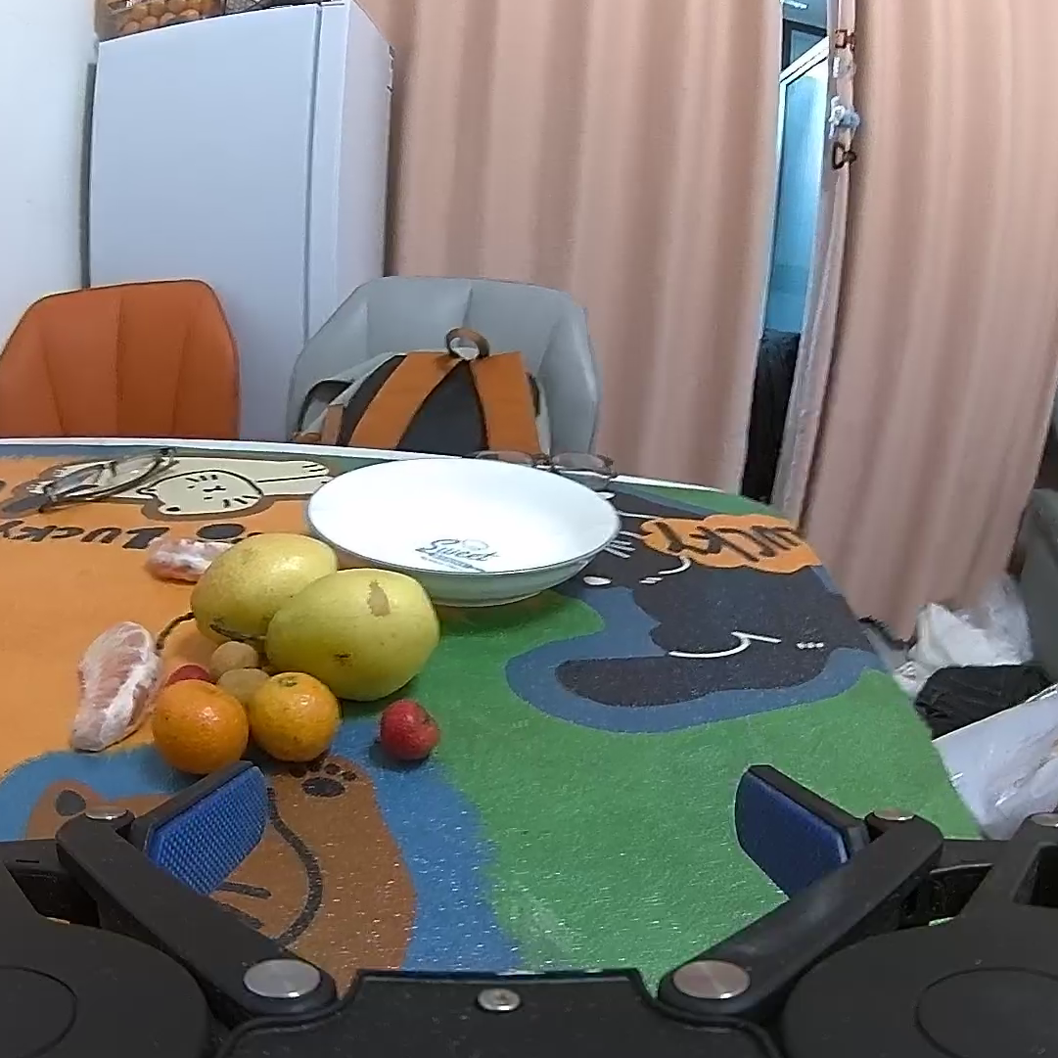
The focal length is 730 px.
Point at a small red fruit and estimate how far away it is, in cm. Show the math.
Position in the image: (409, 731)
Endpoints: (384, 709), (428, 754)
Span in the image = √((428 - 384)² + (754 - 709)²) = 63 px
Physical span ≈ 2.6 cm
Depth = focal length × physical span / span in the image = 730 × 2.6 / 63 = 30.1 cm
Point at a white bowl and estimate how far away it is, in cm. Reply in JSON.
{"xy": [485, 532], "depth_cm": 51.9}
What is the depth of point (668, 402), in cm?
165.9
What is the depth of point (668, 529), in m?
0.573
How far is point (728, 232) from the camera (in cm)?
147.5
